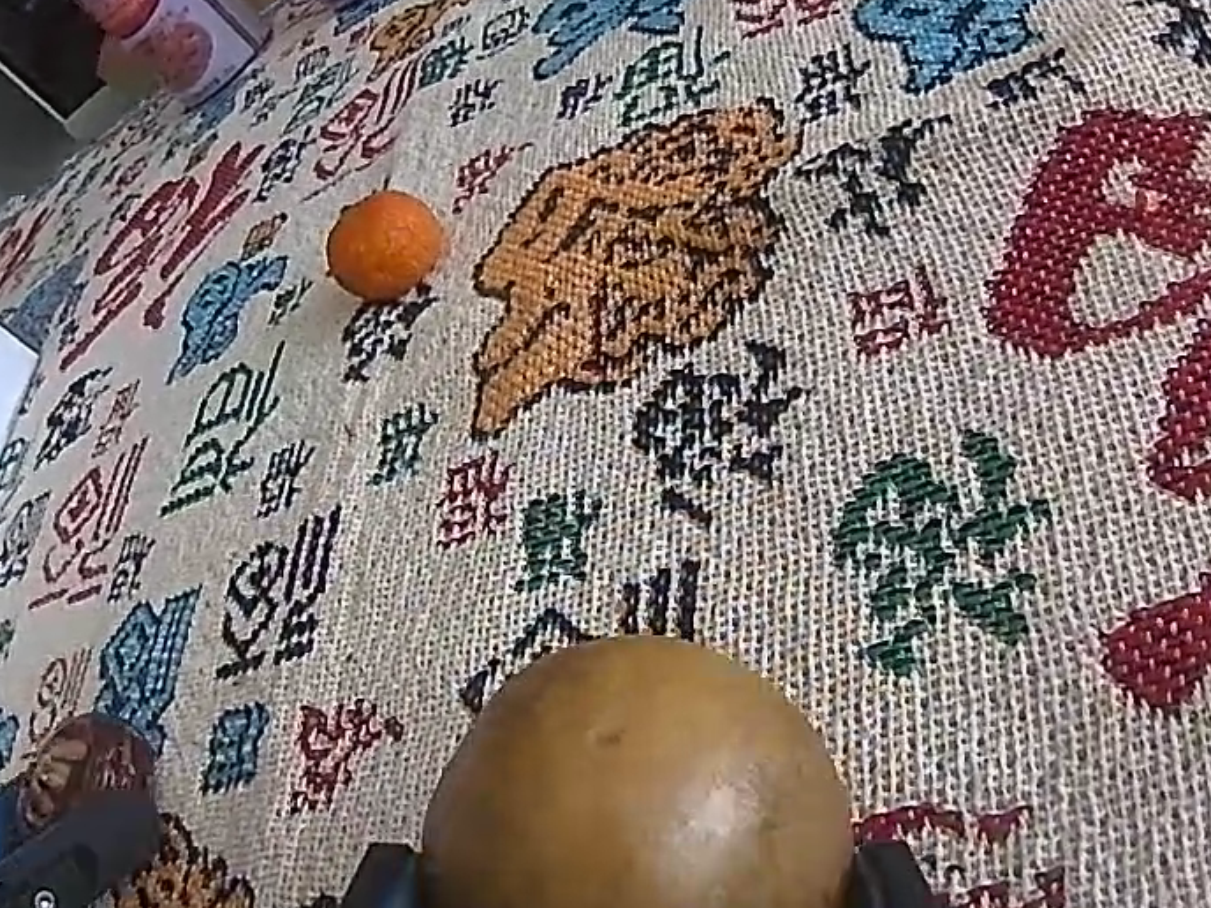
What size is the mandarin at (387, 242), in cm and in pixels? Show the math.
True size ≈ 3.2 cm
Edge pixels: (353, 297), (417, 197)
Size in pixels = sqrt((417 - 353)^2 + (297 - 197)^2) = 119 px
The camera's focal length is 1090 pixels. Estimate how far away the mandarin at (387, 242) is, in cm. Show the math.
Depth = focal length * true size / size in pixels = 1090 * 3.2 / 119 = 29.3 cm
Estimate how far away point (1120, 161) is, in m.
0.181
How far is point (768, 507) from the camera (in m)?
0.187
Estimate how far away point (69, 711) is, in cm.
28.4
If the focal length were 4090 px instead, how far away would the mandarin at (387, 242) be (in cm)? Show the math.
Depth = focal length * true size / size in pixels = 4090 * 3.2 / 119 = 110.0 cm
